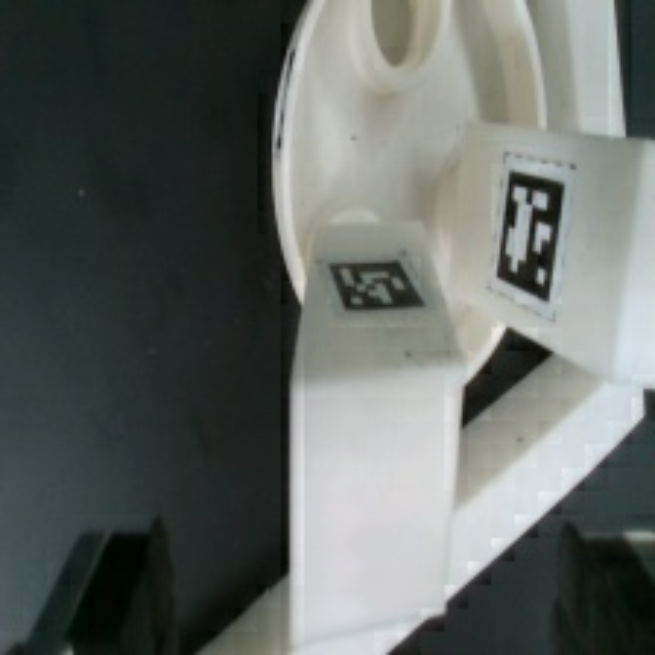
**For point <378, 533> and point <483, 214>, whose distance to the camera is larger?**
point <483, 214>

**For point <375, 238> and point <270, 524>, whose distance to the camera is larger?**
point <270, 524>

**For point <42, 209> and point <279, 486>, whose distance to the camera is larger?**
point <279, 486>

